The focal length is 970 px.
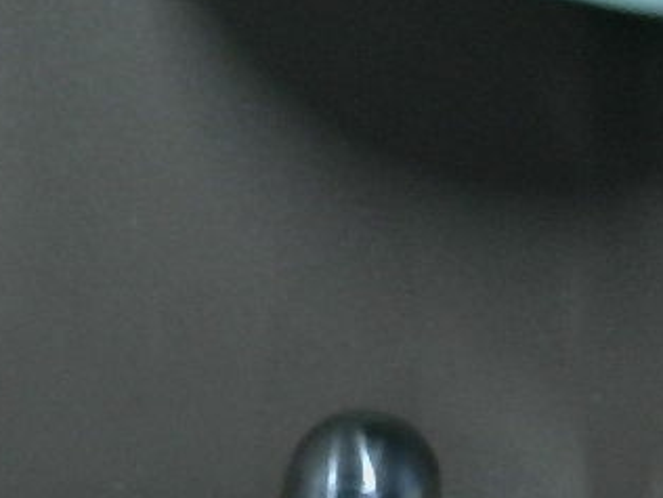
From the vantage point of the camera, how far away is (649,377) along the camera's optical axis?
6.61 inches

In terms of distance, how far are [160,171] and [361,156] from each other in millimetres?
34

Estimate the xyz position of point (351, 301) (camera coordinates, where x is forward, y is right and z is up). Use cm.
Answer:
(16.5, 0.3, -0.9)

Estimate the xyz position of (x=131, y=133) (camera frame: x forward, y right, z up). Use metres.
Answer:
(0.161, -0.034, 0.019)

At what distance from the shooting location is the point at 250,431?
0.168m

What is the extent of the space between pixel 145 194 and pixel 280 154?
0.93 inches

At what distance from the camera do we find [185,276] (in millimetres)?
164

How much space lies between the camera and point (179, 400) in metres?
0.167

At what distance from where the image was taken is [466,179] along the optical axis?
0.534ft

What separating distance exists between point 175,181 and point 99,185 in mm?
13

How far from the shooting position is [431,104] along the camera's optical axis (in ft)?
0.528

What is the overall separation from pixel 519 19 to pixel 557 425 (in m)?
0.069

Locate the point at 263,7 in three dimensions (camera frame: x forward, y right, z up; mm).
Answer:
(158, -11, 40)

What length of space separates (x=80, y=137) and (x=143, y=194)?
14mm

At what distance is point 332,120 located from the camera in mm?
161

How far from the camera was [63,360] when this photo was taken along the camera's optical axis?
0.165 m

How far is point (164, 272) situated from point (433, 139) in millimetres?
50

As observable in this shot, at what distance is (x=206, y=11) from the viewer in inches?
6.23
